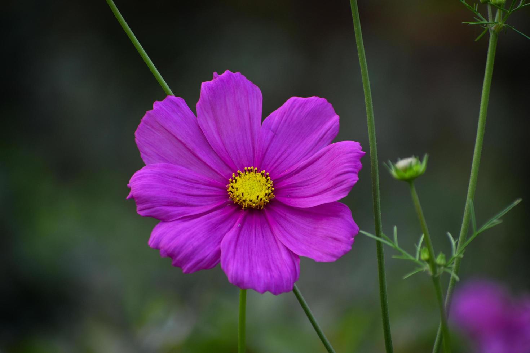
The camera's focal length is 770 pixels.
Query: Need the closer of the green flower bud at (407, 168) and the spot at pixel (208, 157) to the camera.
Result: the green flower bud at (407, 168)
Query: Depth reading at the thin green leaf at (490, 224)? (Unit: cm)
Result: 24.2 cm
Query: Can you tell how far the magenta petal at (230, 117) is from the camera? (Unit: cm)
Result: 27.5 cm
